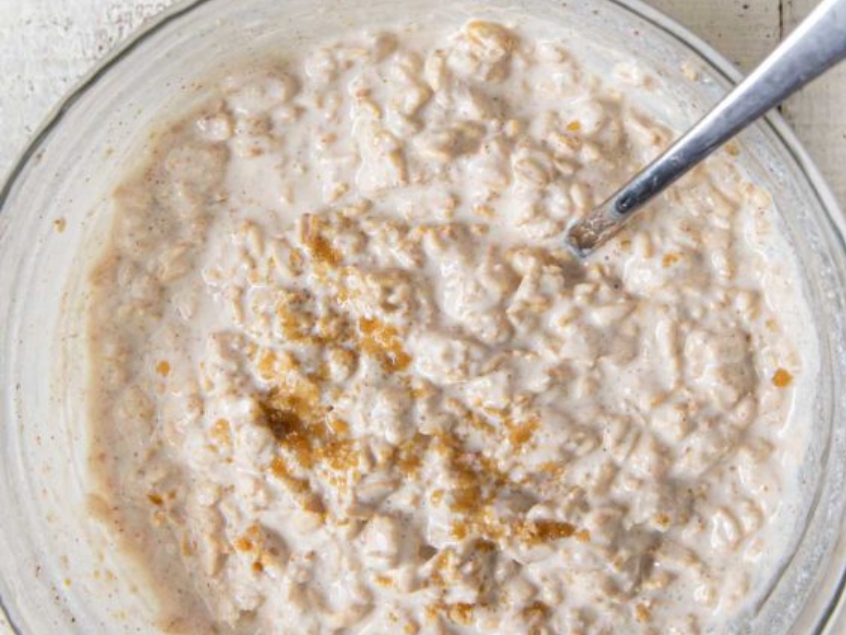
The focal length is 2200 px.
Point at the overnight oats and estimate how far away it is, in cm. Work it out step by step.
Position in the image: (440, 384)
Endpoints: (115, 203), (777, 565)
Size in the image = sqrt((777 - 115)^2 + (565 - 203)^2) = 755 px
Physical size: about 16.7 cm
Distance = focal length * physical size / size in the image = 2200 * 16.7 / 755 = 48.7 cm
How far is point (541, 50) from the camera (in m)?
0.493
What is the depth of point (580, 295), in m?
0.482
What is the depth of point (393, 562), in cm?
48.1
